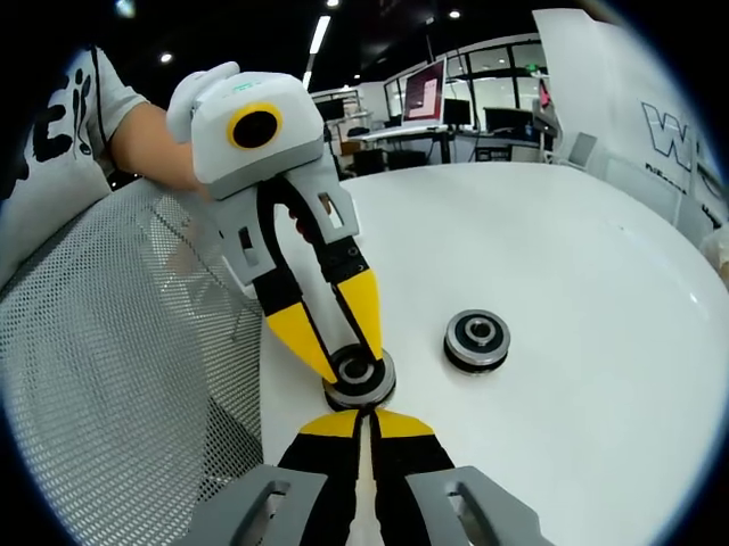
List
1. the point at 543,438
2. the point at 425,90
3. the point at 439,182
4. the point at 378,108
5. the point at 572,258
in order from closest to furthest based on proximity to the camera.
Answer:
the point at 543,438, the point at 572,258, the point at 439,182, the point at 425,90, the point at 378,108

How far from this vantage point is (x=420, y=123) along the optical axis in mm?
562

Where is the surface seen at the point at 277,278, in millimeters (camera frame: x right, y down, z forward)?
(-49, -6, 125)

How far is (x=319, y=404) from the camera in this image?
13.4 cm

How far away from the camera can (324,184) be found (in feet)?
0.414

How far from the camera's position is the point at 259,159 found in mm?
95

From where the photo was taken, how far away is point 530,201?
309 millimetres

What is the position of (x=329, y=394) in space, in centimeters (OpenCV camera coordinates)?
(-2.1, 6.0, 12.8)

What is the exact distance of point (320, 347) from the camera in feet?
0.417

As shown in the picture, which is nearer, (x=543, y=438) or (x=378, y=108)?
(x=543, y=438)

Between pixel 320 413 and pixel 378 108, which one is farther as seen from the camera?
pixel 378 108

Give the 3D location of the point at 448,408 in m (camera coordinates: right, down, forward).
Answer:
(0.045, 0.067, 0.118)

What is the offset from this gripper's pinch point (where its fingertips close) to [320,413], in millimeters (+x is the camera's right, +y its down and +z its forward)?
(-32, 12, 4)

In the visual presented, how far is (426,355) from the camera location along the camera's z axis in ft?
0.485

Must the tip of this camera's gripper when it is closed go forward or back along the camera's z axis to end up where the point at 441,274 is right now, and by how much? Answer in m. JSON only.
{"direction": "forward", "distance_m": 0.081}

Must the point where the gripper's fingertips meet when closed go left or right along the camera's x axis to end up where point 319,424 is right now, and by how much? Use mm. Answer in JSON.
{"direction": "left", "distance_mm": 23}

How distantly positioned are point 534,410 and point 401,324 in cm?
11.0

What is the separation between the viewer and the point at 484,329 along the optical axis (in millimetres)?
133

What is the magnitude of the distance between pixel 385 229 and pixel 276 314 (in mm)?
201

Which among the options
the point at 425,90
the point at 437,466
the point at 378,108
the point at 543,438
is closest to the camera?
the point at 437,466

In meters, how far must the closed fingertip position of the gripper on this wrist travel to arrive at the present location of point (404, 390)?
0.020

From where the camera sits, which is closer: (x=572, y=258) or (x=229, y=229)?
(x=229, y=229)

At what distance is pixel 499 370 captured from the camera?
0.127 meters

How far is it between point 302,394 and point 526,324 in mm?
163

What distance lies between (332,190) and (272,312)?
2.97 inches

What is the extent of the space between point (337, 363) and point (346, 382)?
0.016 metres

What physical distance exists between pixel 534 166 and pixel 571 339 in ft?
2.130
